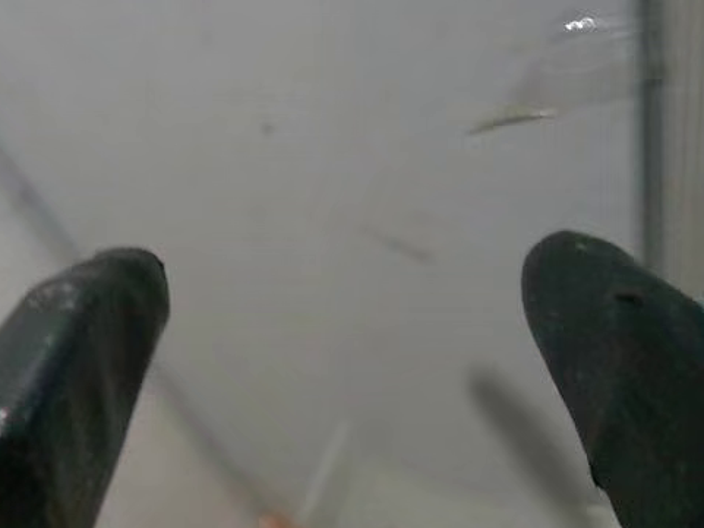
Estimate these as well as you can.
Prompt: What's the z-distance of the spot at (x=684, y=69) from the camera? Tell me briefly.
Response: Maybe 15.2 centimeters.

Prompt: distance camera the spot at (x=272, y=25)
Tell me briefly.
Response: Depth: 20.9 centimeters.

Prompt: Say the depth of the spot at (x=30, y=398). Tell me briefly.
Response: Close to 5.7 centimeters.

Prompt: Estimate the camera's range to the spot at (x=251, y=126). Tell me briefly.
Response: Looks like 25.5 centimeters.

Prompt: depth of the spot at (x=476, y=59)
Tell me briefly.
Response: Its depth is about 17.4 centimeters.

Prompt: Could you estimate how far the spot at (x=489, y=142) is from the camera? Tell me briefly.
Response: That's 19.3 centimeters.

